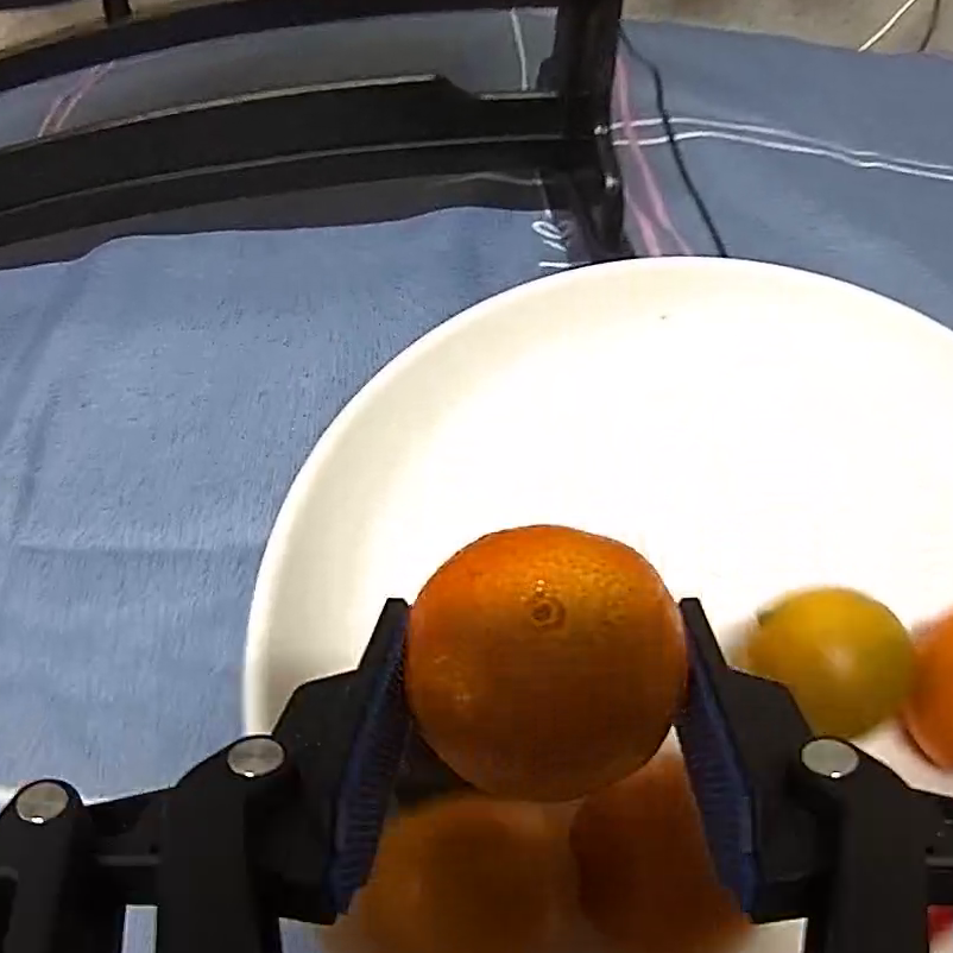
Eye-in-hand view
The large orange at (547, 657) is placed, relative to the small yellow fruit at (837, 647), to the left in this shot.
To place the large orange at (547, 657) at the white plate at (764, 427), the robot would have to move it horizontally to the right in the image.
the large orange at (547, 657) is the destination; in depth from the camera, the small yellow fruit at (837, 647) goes closer
